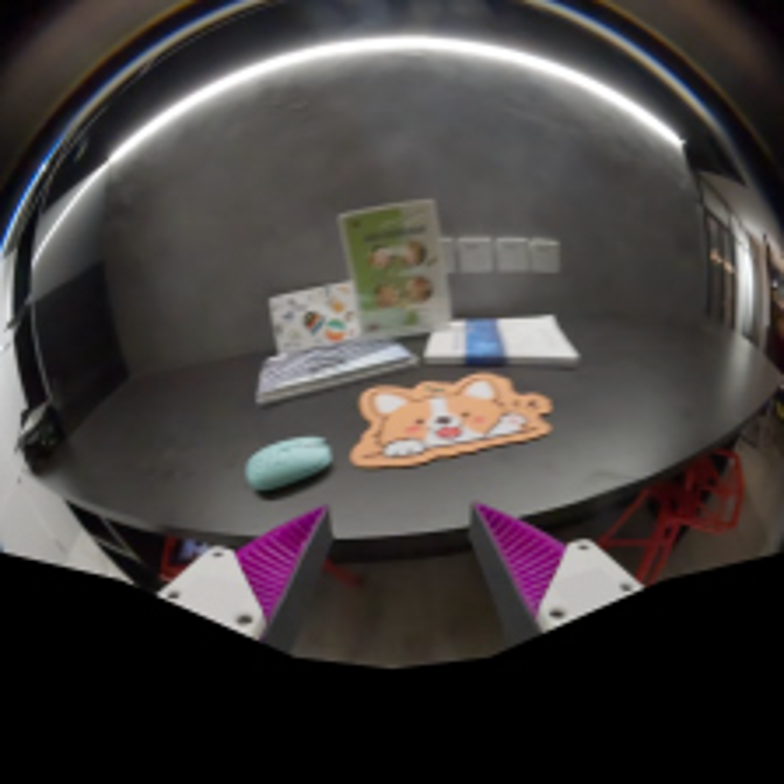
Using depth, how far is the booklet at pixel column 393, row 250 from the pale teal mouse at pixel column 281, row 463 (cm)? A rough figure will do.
52
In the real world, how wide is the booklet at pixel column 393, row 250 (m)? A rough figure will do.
0.20
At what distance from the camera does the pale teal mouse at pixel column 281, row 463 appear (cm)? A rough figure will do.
31
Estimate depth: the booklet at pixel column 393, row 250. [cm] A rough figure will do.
63
